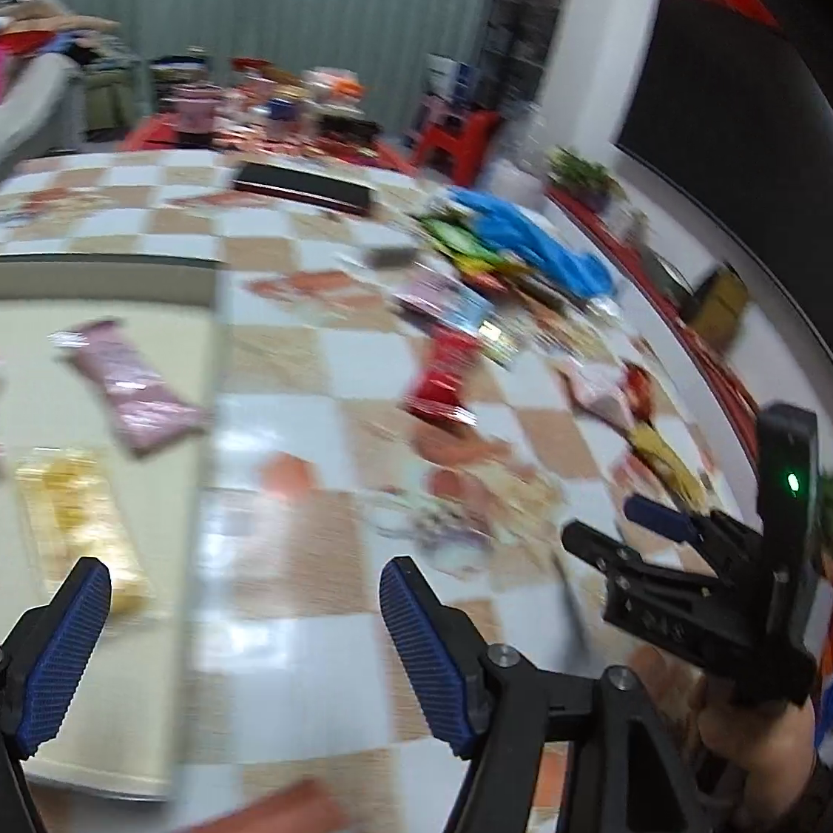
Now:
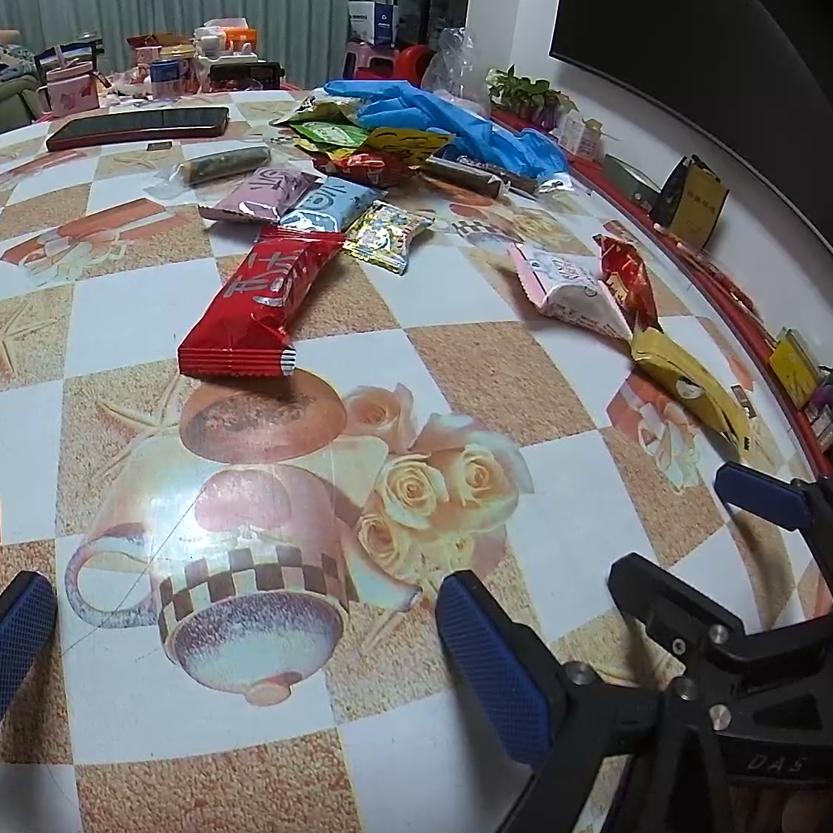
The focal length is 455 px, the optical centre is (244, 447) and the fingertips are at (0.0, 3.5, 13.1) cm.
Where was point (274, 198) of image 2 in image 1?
[437, 300]
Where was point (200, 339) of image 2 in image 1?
[419, 393]
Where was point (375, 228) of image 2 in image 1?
[493, 334]
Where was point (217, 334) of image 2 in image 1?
[429, 393]
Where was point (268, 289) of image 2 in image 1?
[448, 369]
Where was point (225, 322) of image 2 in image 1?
[433, 387]
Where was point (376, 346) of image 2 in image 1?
[497, 414]
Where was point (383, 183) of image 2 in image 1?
[493, 296]
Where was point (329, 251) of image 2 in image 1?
[474, 349]
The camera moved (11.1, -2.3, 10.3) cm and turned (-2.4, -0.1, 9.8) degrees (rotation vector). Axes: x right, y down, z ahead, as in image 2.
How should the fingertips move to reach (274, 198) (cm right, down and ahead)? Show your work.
In image 1: (437, 300)
Lens distortion: too large to triangulate
Estimated depth ≈ 20.2 cm
Right of the camera ≈ 1.5 cm
Down from the camera ≈ -12.4 cm
Offset = (right, down, depth) − fingertips = (1.5, -12.4, 20.2) − (0.0, 3.5, 13.1) = (1.5, -15.9, 7.1) cm
Between the fingers? no
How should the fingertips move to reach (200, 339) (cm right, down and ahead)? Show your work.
In image 1: (419, 393)
Lens distortion: too large to triangulate
Estimated depth ≈ 14.8 cm
Right of the camera = (x − centre x) × depth ÷ focal length = (200 − 244) × 14.8 ÷ 455 = -1.4 cm
Down from the camera = (y − centre y) × depth ÷ focal length = (339 − 447) × 14.8 ÷ 455 = -3.5 cm
Offset = (right, down, depth) − fingertips = (-1.4, -3.5, 14.8) − (0.0, 3.5, 13.1) = (-1.4, -7.0, 1.7) cm
Between the fingers? no
